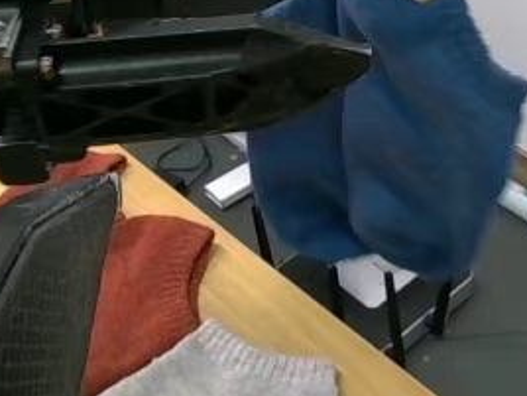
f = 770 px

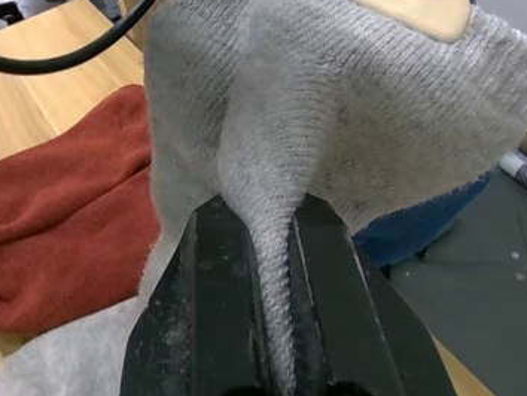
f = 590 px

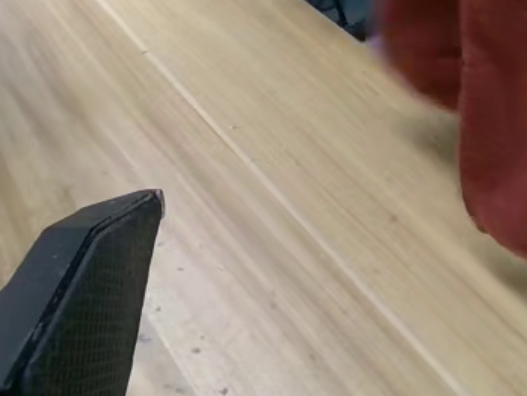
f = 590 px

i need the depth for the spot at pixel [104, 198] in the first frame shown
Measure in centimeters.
10.5 cm

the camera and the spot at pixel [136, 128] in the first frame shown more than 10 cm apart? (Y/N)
Y

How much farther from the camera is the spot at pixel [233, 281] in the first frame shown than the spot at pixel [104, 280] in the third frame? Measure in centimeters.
33.5 cm

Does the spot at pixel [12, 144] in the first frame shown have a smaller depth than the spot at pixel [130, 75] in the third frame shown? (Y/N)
Y

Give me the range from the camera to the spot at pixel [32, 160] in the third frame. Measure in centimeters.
33.2 cm

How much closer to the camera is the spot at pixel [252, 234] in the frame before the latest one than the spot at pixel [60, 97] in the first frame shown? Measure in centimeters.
9.1 cm

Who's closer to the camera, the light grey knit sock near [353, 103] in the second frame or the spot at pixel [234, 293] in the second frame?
The spot at pixel [234, 293] in the second frame

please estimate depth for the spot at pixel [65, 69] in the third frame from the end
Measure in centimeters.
16.6 cm

